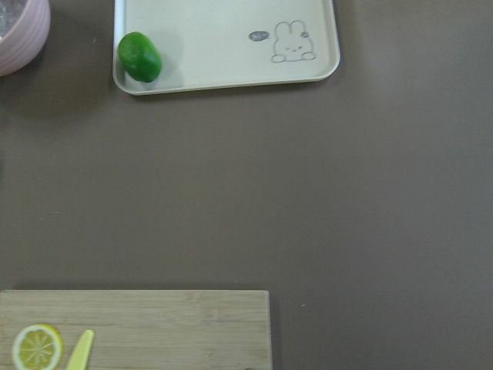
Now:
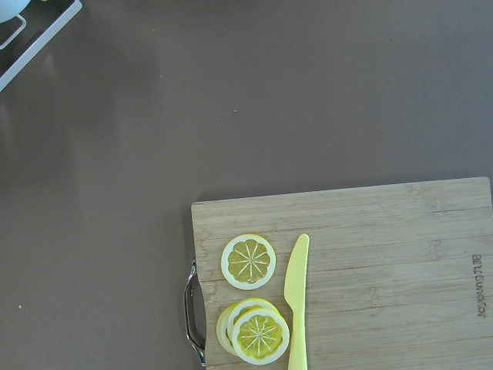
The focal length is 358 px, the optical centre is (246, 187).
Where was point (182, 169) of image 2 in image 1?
[5, 260]
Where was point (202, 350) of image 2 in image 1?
out of view
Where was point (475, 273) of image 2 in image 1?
out of view
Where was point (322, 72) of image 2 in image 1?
[134, 185]
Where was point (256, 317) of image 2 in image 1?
out of view
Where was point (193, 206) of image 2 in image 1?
[1, 293]
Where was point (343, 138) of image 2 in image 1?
[144, 243]
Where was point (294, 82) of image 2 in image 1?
[110, 191]
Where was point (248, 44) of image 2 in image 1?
[77, 158]
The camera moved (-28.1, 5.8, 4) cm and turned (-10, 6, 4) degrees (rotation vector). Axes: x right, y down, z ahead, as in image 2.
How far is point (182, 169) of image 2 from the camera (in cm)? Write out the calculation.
Same point in image 1: (5, 260)
Lens distortion: small
With the camera's turn undone = (5, 260) rotated by (10, -6, -4) degrees = (-43, 218)
Shift in x = -43 − 182 = -225 px
Pixels from centre = -43 − 246 = -289 px
Depth = (focal length × move right − pixels from centre × move ahead) / shift = (358 × (-28.1) − (-289) × 4) / (-225) = (-10059.8 − (-1156)) / (-225) = -8903.8 / (-225) = 39.6 cm
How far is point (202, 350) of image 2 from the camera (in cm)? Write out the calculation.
Same point in image 1: out of view, so can't triangulate
Depth by eye ≈ 38.6 cm
